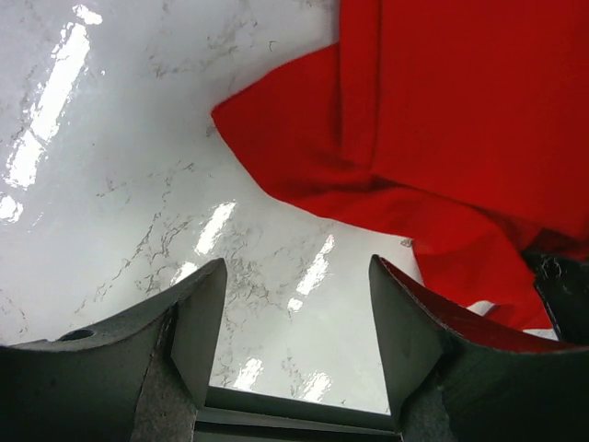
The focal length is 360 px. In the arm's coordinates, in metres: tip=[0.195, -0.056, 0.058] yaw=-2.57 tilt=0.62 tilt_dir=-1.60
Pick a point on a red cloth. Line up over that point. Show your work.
Red cloth: pixel (433, 129)
Spot straight below the gripper: (260, 224)
Gap right in the image ≈ 0.083 m
Gap up in the image ≈ 0.049 m
Image right, in the arm's axes = (cos(yaw), sin(yaw)) = (cos(-2.57), sin(-2.57)) = (-0.841, -0.541)
Image up, in the arm's axes = (-sin(yaw), cos(yaw)) = (0.541, -0.841)
Move = gap right × image right + gap up × image up = 0.083 × (-0.841, -0.541) + 0.049 × (0.541, -0.841) = (-0.043, -0.086) m
Goal = tip + move = (0.195, -0.056) + (-0.043, -0.086) = (0.152, -0.142) m
Distance to move = √((-0.043)² + (-0.086)²) = 0.096 m
Lined up before the move (within 0.02 m)? 0.096 ≥ 0.02, so no
